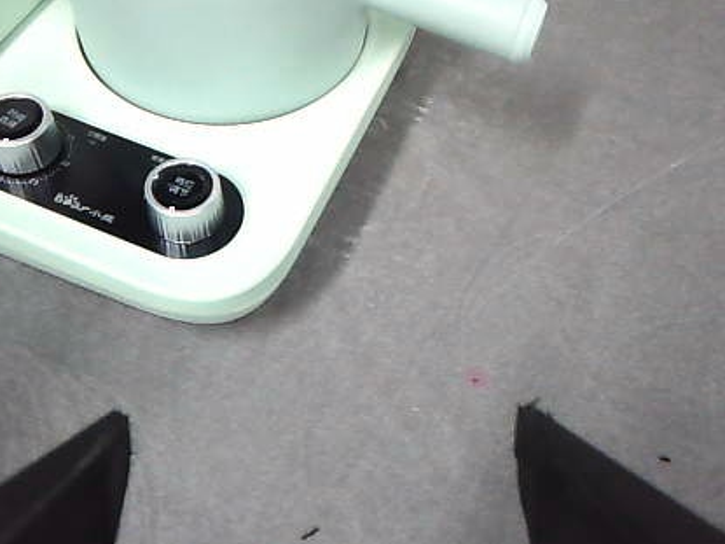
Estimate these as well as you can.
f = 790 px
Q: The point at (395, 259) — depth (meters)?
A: 0.413 m
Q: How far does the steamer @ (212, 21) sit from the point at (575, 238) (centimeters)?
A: 22.4 cm
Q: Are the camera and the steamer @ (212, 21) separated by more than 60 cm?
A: nope
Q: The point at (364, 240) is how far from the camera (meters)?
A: 0.417 m
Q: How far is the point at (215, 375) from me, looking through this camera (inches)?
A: 14.5 in
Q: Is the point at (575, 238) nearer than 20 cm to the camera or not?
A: nope
